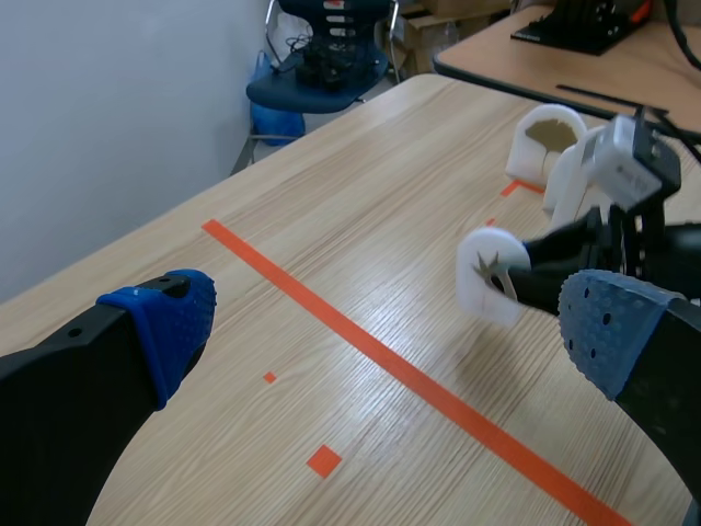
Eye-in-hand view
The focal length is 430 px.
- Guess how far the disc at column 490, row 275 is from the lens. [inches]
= 12.5
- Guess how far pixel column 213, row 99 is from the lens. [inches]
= 56.5
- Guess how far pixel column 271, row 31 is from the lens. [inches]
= 69.2
